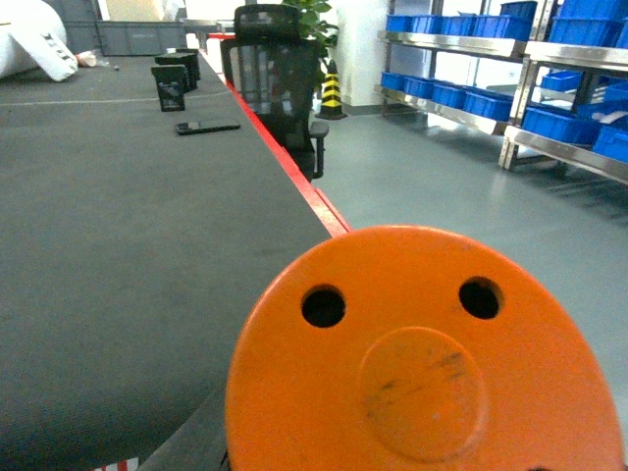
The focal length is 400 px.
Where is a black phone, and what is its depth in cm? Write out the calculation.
Position in the image: (214, 125)
Endpoints: (176, 129), (237, 122)
Size in the image = sqrt((237 - 176)^2 + (129 - 122)^2) = 61 px
Real size ≈ 16.3 cm
Depth = focal length * real size / size in the image = 400 * 16.3 / 61 = 106.9 cm
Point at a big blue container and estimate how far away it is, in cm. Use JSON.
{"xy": [581, 31], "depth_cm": 231.1}
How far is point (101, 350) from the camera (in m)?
0.381
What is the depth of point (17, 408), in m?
0.329
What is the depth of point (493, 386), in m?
0.072
